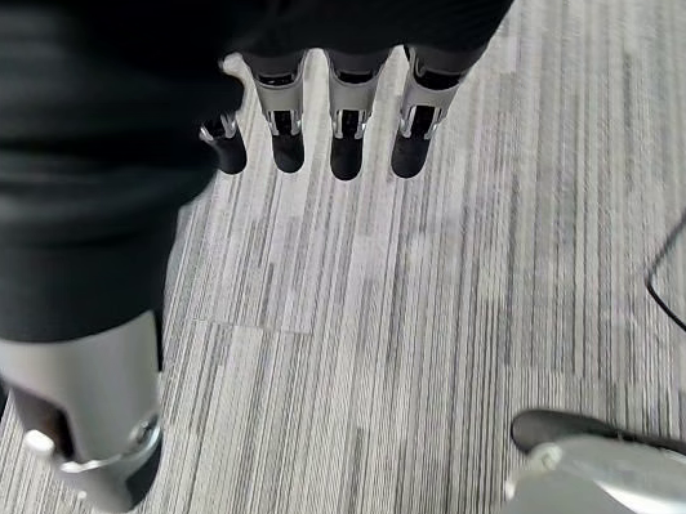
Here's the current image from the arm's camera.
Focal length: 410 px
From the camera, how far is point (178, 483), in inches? The depth is 28.4 in.
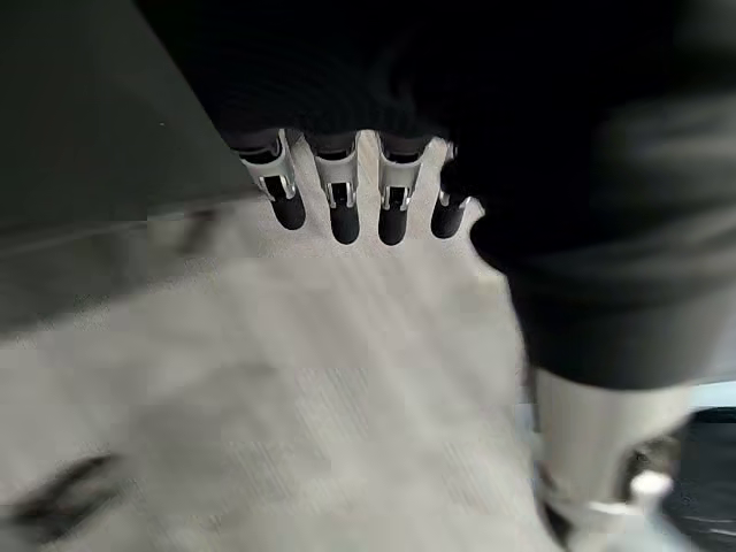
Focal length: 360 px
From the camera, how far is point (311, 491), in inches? The depth is 24.5 in.
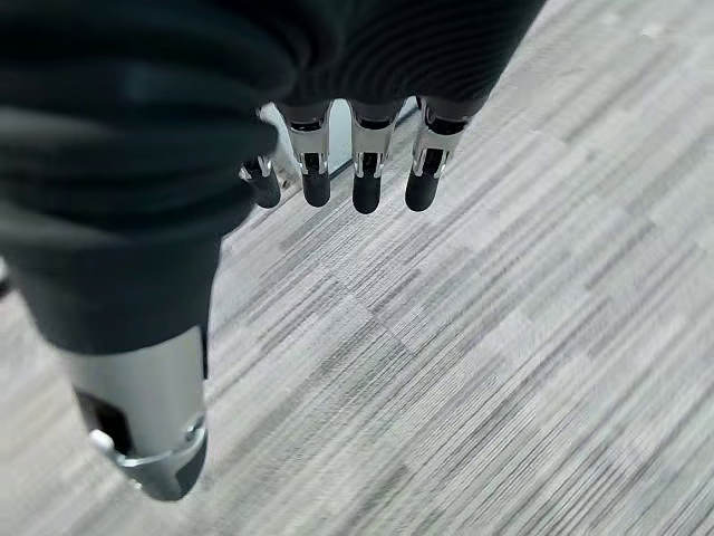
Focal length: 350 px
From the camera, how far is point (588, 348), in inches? The depth is 20.3 in.
